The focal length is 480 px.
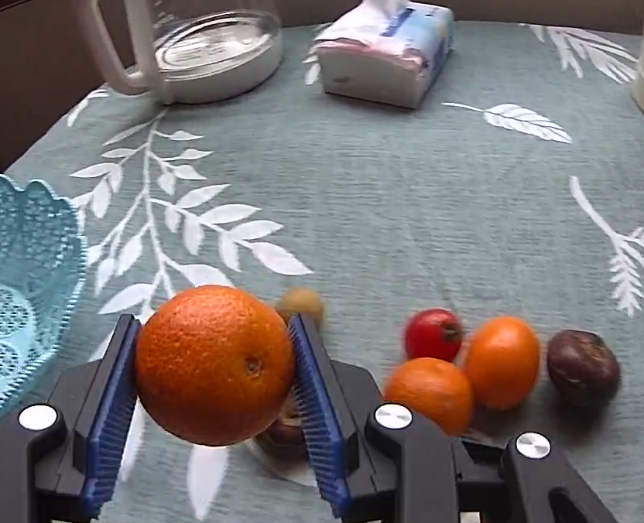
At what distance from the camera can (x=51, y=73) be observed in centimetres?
68.6

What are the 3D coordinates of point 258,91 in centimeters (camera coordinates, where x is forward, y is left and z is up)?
(44.0, 5.8, 16.5)

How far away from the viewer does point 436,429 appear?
8.0cm

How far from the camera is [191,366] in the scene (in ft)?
0.32

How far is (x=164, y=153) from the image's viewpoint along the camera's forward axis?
14.56 inches

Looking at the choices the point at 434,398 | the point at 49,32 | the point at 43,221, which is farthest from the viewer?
the point at 49,32

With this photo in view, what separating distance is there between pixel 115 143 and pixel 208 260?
18.2 cm

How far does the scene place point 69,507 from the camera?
60 mm

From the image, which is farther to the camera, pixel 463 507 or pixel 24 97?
pixel 24 97

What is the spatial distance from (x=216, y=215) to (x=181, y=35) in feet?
0.68

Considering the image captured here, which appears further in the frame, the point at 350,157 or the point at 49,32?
the point at 49,32

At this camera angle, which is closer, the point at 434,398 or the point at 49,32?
the point at 434,398

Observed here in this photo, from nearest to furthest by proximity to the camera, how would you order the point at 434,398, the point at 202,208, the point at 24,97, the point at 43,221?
1. the point at 434,398
2. the point at 43,221
3. the point at 202,208
4. the point at 24,97

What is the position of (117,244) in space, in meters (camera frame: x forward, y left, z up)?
(0.303, 0.138, 0.010)

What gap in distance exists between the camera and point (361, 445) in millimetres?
80

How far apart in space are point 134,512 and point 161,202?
21.9 centimetres

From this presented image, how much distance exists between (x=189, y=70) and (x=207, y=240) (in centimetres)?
21.0

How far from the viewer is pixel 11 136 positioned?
2.618ft

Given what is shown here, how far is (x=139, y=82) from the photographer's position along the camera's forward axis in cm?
40.3

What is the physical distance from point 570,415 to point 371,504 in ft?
0.56

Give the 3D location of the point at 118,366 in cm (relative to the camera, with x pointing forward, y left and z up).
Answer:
(9.3, 4.2, -2.3)

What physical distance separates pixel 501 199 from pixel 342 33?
0.664 feet

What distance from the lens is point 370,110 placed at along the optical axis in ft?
1.26
